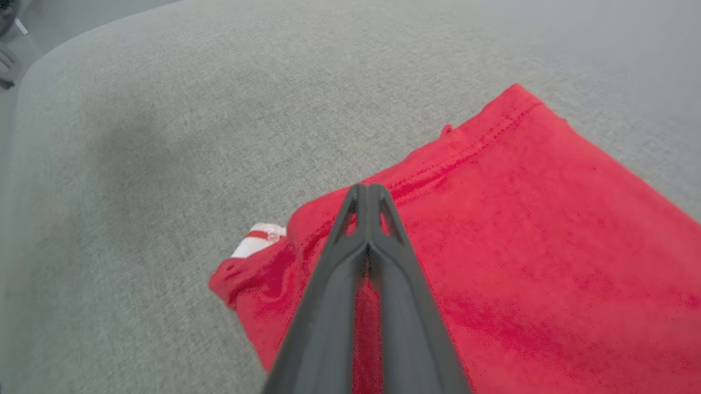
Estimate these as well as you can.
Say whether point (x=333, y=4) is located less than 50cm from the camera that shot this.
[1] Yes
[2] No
1
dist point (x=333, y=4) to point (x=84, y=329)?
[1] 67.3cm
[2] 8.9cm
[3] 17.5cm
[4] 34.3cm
4
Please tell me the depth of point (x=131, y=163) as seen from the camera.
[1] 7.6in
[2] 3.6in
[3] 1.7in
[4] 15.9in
1
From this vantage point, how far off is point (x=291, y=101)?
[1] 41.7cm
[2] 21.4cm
2
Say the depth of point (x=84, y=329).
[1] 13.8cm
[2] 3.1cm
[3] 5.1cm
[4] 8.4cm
1
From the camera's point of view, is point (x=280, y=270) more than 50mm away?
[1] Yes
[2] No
1
